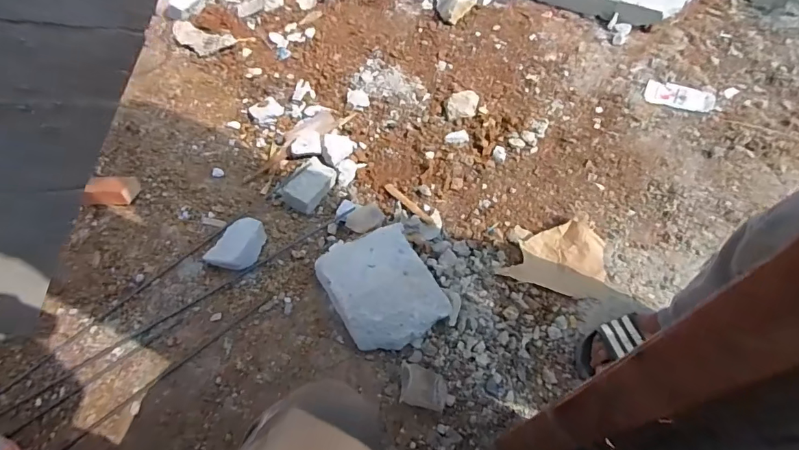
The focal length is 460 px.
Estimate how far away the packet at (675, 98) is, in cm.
127.2
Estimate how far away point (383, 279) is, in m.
0.885
